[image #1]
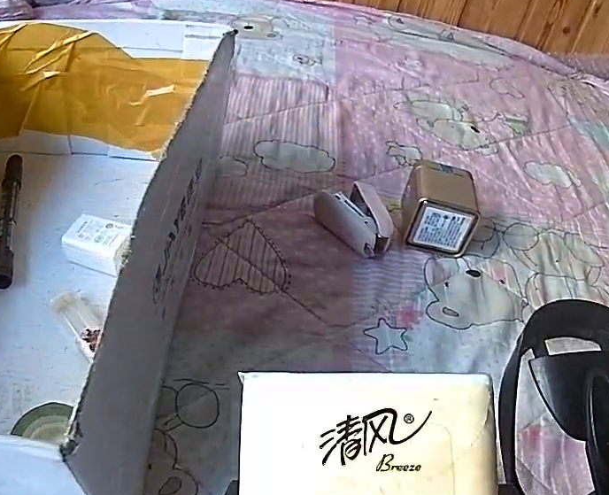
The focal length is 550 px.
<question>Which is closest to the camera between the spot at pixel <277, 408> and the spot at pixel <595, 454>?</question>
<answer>The spot at pixel <277, 408>.</answer>
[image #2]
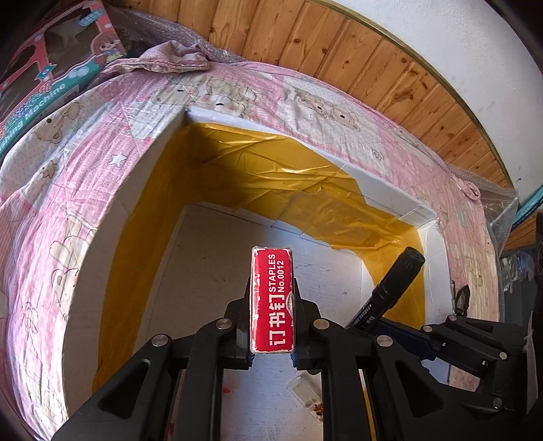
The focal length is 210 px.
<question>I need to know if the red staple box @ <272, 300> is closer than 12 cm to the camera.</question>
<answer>Yep.</answer>
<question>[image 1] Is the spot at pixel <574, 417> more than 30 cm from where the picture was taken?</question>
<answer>Nope.</answer>
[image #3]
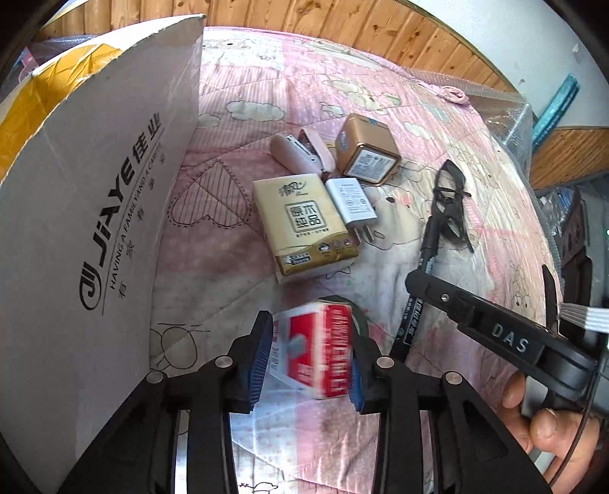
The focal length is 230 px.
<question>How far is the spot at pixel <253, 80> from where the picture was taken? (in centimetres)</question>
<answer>25 cm.</answer>
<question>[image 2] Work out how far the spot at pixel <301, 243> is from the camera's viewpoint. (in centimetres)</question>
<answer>23 cm.</answer>
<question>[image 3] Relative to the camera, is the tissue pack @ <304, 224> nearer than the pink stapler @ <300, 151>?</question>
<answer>Yep.</answer>
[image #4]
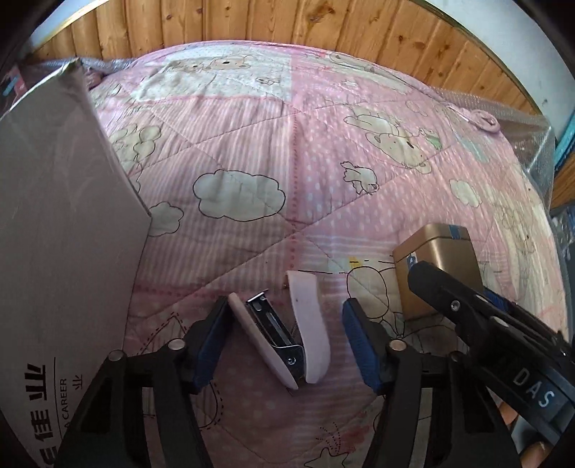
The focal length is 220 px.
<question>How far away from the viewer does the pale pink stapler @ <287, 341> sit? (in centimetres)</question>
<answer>11 cm.</answer>
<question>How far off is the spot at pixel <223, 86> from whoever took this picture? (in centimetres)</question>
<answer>22 cm.</answer>
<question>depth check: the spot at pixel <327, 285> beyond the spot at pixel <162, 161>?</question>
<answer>Nope.</answer>
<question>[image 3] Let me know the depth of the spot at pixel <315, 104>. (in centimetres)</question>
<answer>26 cm.</answer>
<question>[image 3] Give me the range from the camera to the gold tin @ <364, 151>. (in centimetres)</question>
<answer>18 cm.</answer>
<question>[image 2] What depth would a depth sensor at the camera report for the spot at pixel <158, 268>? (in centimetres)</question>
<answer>16 cm.</answer>
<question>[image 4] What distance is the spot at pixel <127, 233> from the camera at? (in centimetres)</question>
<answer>10 cm.</answer>
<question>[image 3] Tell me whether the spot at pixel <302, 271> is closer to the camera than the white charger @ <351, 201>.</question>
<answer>Yep.</answer>
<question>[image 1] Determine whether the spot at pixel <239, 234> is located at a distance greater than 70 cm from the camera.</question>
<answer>Nope.</answer>
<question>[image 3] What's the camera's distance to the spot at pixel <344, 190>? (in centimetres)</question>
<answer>18 cm.</answer>
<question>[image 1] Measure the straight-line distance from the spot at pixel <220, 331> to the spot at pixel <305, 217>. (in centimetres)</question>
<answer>12 cm.</answer>
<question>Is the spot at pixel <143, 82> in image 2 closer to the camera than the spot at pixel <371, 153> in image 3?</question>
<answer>Nope.</answer>
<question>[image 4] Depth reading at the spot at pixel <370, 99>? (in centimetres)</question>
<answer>26 cm.</answer>
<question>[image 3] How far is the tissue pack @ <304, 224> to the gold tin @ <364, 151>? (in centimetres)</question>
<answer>9 cm.</answer>
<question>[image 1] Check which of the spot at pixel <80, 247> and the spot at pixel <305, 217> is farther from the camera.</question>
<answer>The spot at pixel <305, 217>.</answer>
